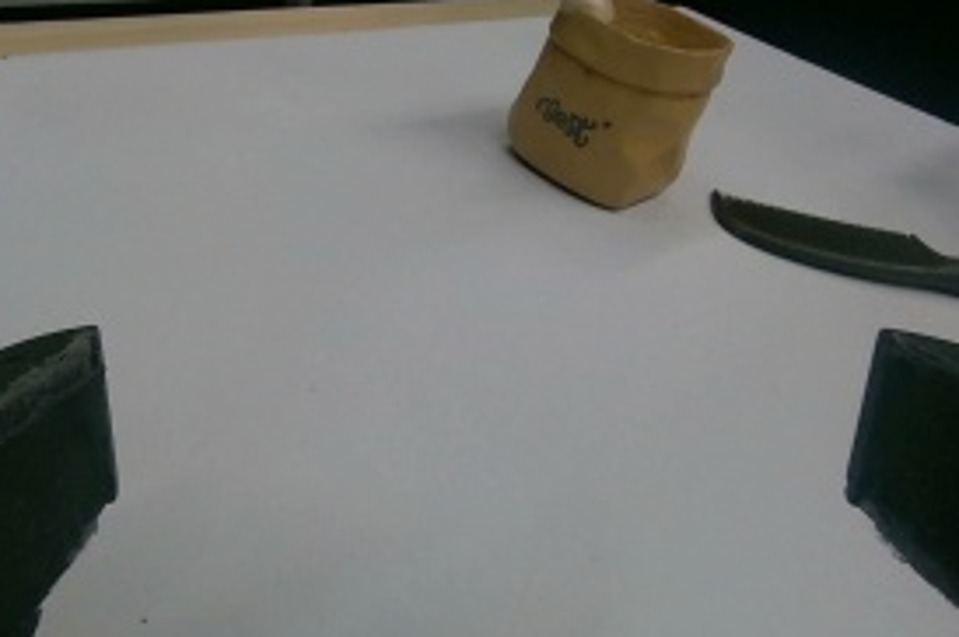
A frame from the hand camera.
**How much distance separates the camera from the tan pot in centimeters?**
31.6 centimetres

**Hey, how wide's the tan pot in centimeters?**
7.5 centimetres

